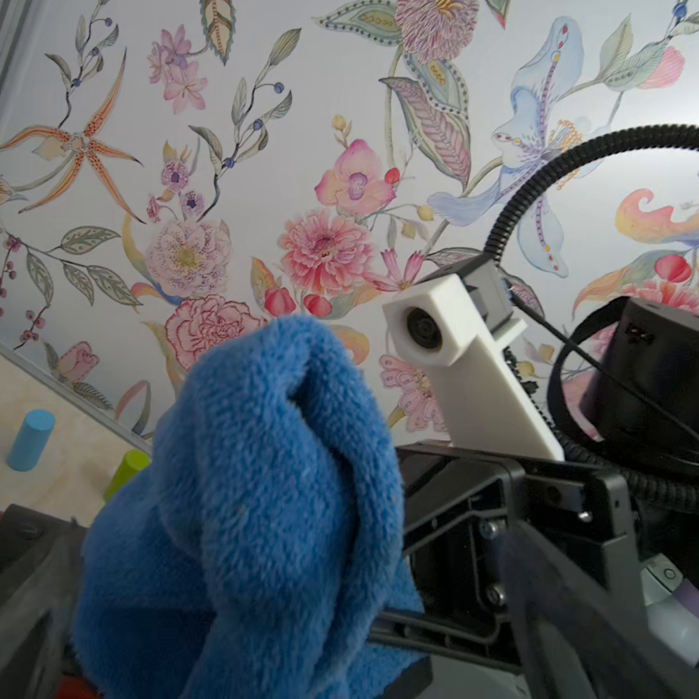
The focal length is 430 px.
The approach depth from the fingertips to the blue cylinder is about 28.6 cm.
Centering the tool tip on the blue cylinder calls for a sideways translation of 26.7 cm left.
